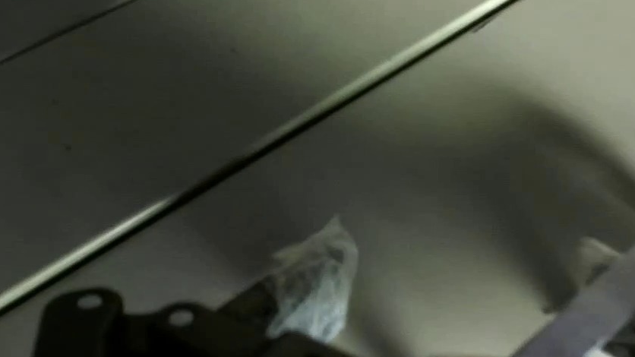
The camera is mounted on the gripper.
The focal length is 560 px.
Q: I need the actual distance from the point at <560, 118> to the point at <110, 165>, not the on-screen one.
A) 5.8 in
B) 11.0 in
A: A)
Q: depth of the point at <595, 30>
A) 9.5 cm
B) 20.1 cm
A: B)
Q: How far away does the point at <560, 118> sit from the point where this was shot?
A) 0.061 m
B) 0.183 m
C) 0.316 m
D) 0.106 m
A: B)
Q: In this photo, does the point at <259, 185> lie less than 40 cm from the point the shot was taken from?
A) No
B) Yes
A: B)
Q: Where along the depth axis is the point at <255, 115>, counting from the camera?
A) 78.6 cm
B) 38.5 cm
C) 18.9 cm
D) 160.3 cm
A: C)
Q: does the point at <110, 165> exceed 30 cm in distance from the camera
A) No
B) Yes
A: A)
